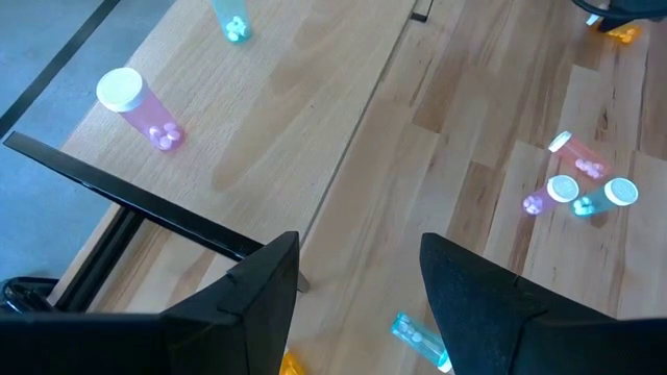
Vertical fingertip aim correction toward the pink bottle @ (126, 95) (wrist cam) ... Up.
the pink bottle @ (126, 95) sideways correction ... Left: 5 inches.
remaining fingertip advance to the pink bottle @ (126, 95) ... 4 inches.
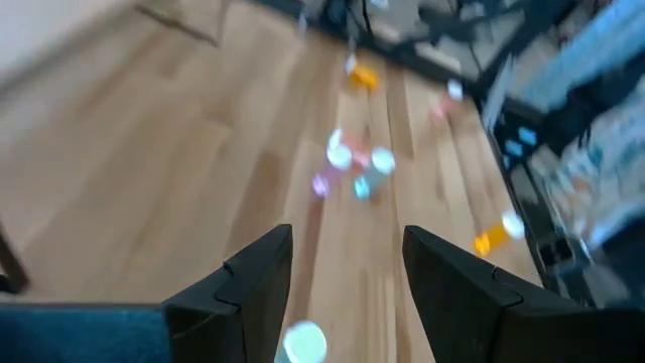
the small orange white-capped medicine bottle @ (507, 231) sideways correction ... Right: 8 inches.
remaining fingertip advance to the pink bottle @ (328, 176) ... 10 inches.
